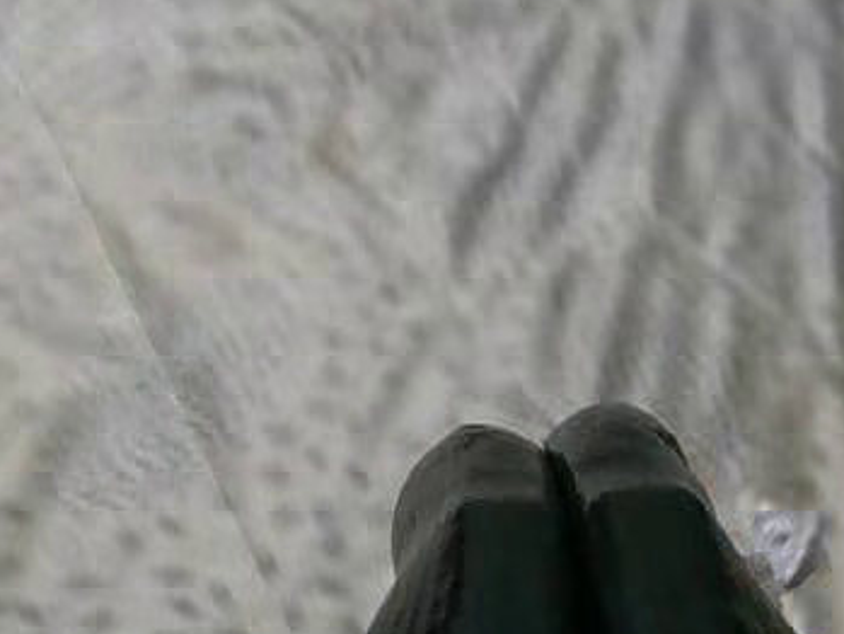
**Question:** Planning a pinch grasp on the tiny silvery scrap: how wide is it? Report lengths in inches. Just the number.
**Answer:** 0.8

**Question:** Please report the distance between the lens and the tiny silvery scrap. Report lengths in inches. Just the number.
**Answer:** 10.5

